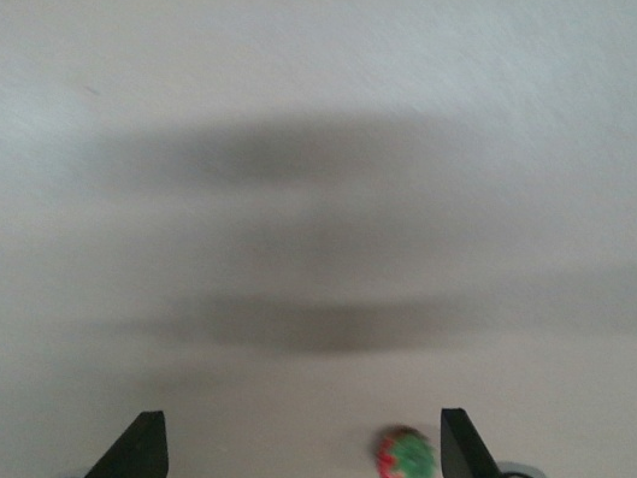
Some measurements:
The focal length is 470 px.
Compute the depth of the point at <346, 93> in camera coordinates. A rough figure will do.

From where the picture was taken, the point at <346, 93> is about 22 centimetres away.

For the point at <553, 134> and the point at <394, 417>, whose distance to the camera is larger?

Out of the point at <553, 134> and the point at <394, 417>, the one further from the camera is the point at <394, 417>.

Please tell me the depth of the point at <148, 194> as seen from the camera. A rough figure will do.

The photo places the point at <148, 194> at a depth of 25 centimetres.

